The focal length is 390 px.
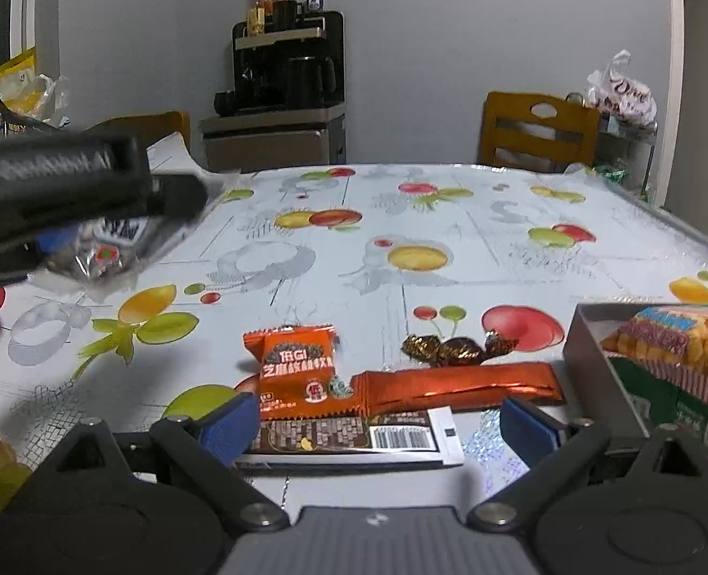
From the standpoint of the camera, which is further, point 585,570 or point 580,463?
point 580,463

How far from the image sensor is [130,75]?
3.672 ft

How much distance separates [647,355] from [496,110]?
135.5 cm

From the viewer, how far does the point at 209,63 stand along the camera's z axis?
4.398 feet

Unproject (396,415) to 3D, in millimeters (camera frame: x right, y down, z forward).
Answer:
(21, 63, 190)

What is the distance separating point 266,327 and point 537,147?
4.238ft

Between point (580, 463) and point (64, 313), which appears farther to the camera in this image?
point (64, 313)

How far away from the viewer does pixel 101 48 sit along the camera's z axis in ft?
3.05

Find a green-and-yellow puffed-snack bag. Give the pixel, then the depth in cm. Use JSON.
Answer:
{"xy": [689, 357], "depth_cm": 12.9}

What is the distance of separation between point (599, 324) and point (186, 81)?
1.69 metres

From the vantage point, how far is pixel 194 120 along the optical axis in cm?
145.7

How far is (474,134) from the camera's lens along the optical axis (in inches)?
53.61

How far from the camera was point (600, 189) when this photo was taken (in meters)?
0.55

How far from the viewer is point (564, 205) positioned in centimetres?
50.1

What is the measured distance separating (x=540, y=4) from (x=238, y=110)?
1.15 metres

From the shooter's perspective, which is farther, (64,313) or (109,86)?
(109,86)

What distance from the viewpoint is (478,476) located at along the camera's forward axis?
16.3 cm

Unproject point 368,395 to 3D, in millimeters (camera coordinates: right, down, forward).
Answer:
(7, 56, 200)
